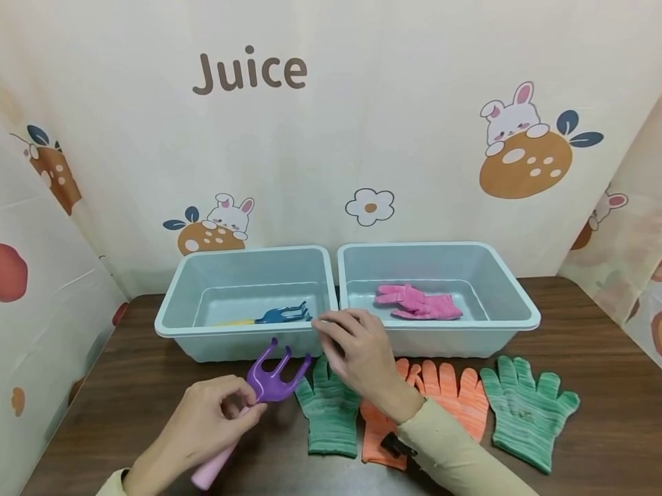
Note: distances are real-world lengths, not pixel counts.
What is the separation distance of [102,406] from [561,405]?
0.728m

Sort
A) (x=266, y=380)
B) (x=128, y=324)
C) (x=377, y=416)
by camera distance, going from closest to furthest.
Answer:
(x=266, y=380), (x=377, y=416), (x=128, y=324)

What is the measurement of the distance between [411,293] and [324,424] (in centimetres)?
33.0

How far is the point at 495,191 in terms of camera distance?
60.0 centimetres

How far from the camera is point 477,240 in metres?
0.655

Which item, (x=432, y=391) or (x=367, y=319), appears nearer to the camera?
(x=367, y=319)

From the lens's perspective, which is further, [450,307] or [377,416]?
[450,307]

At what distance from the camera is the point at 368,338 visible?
433 millimetres

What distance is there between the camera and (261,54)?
0.430 metres

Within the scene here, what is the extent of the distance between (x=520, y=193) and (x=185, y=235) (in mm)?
617

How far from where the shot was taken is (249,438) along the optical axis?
0.485 metres

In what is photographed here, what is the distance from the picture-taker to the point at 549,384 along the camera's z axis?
1.829 feet

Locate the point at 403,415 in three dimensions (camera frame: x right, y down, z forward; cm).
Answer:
(8.8, 23.0, 40.7)

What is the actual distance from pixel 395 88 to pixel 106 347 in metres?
0.723

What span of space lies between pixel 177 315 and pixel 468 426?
498mm

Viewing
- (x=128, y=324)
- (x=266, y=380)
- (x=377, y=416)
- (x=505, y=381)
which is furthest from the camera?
(x=128, y=324)

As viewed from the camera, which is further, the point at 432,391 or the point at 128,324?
the point at 128,324

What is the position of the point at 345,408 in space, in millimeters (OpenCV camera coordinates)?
(22, 282, 510)

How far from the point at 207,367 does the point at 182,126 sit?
0.466 meters

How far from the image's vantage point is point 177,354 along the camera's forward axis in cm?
59.7

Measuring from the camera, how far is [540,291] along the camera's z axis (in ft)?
2.483

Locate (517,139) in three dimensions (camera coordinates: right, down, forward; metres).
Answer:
(0.293, -0.190, 0.543)

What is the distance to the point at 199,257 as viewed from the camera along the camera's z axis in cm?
61.8
